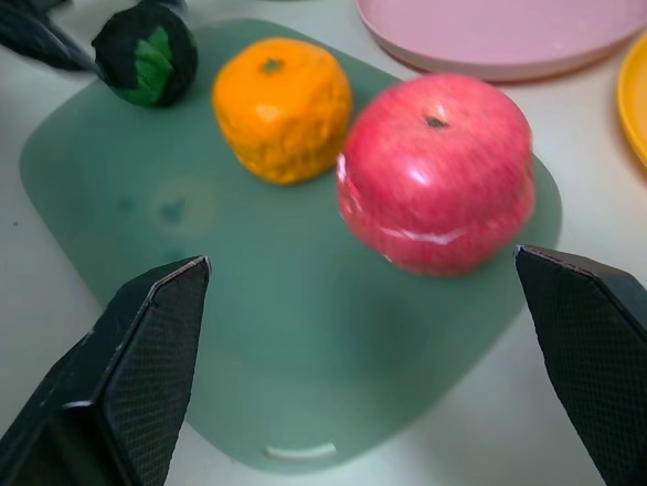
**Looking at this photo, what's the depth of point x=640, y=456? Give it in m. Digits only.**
0.063

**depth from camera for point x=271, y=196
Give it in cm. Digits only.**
23.0

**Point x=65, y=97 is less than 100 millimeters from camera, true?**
no

